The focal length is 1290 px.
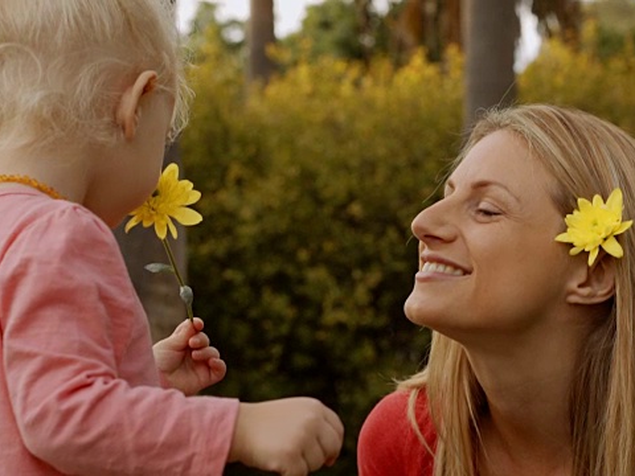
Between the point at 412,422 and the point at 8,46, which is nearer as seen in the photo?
the point at 8,46

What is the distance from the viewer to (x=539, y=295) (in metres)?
2.70

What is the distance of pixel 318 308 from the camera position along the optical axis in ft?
20.1

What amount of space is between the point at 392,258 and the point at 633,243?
3.41 meters

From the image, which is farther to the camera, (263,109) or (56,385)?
(263,109)

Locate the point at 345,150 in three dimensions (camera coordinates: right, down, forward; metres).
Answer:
(0.14, -0.44, 6.48)

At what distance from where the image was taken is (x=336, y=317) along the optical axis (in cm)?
600

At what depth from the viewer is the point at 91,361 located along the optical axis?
5.95 feet

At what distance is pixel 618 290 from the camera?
8.89 ft

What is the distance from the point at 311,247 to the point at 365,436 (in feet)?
10.1

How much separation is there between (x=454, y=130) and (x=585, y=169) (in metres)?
4.01

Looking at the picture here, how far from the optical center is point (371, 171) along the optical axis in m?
6.46

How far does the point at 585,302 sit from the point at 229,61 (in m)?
5.39

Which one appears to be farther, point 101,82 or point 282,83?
point 282,83

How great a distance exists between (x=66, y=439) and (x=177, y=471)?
6.3 inches

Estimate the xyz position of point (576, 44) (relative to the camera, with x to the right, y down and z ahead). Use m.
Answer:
(3.06, -2.29, 15.28)

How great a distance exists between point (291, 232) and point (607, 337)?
3481mm

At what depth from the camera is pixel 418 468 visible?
10.1 feet

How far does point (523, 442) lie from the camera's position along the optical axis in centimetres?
294

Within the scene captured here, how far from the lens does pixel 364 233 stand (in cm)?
622

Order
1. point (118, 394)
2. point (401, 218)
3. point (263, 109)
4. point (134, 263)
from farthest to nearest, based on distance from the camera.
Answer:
point (263, 109) > point (401, 218) > point (134, 263) > point (118, 394)

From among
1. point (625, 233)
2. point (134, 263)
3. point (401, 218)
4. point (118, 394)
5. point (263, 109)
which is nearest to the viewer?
point (118, 394)

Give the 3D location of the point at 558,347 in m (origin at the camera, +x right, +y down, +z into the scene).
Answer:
(0.52, 0.24, 2.78)
